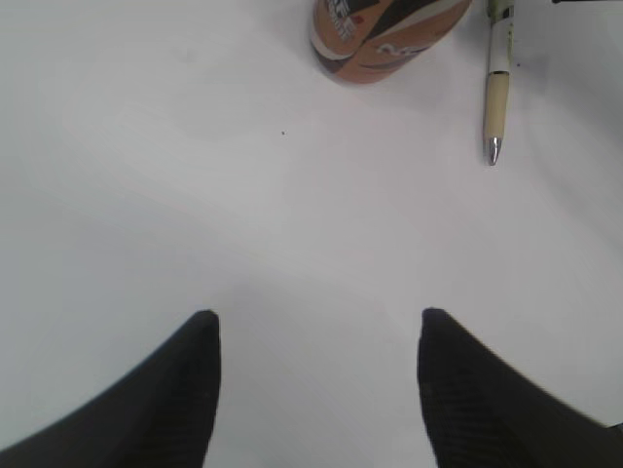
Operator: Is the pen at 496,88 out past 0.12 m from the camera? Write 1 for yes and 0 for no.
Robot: 1
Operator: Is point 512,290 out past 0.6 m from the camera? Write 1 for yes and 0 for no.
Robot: 0
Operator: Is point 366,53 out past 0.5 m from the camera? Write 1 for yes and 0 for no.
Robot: 0
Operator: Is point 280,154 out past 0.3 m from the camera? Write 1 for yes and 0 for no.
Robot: 0
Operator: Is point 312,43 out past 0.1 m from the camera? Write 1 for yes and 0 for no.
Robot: 1
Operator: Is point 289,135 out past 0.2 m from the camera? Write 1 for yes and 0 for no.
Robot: 1
